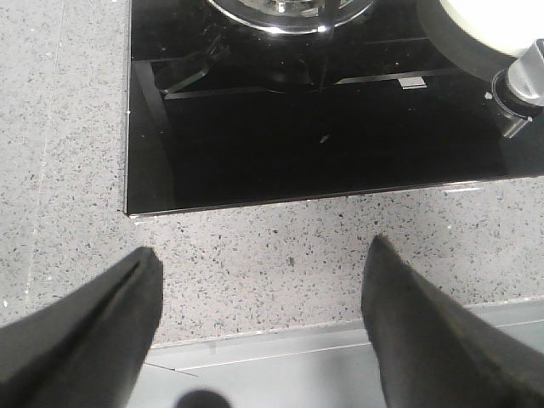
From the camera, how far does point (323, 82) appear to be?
343 millimetres

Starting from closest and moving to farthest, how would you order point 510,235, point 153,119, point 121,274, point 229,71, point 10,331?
point 10,331, point 121,274, point 510,235, point 153,119, point 229,71

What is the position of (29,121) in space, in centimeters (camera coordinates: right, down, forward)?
(-18.7, -5.0, 32.5)

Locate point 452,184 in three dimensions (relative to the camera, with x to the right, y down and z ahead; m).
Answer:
(0.132, -0.002, 0.309)

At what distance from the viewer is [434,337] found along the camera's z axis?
0.268 feet

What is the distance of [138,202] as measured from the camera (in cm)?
29.4

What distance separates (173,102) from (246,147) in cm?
7.1

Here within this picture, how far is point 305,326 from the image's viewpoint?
264mm

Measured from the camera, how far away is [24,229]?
28.7 centimetres

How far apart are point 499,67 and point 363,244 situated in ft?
0.652

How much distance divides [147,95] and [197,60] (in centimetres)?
5.2

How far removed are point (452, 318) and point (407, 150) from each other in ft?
0.829

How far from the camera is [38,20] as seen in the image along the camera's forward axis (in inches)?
14.60

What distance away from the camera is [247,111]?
32.9 cm

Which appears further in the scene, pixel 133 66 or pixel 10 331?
pixel 133 66

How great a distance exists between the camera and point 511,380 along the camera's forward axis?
6.1 cm

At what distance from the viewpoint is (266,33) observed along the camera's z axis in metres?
0.363

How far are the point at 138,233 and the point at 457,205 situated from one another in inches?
8.92

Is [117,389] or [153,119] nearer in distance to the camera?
[117,389]

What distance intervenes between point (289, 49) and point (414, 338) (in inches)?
12.09

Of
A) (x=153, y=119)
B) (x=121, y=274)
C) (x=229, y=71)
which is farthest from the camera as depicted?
(x=229, y=71)

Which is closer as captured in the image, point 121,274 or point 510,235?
point 121,274

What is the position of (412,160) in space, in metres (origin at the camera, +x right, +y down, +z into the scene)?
(0.105, -0.020, 0.313)
